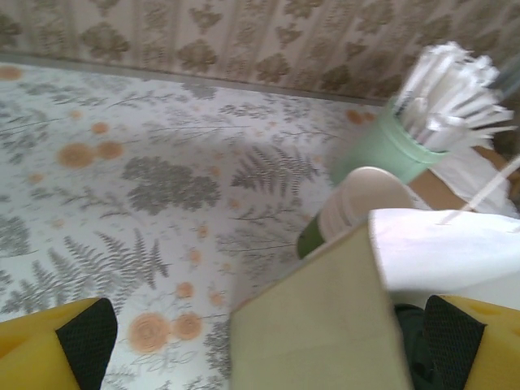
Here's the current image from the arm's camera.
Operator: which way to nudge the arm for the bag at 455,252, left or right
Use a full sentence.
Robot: Horizontally, the bag at 455,252 is offset from the gripper to the right.
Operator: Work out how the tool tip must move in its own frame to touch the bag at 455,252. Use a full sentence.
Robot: You'd move 14.2 centimetres to the right, 6.9 centimetres down and 12.4 centimetres forward.
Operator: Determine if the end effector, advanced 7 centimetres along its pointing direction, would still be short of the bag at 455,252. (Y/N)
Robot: Y
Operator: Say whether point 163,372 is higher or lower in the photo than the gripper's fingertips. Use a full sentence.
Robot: In the photo, point 163,372 appears lower than the gripper's fingertips.
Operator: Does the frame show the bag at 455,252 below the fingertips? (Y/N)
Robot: N.
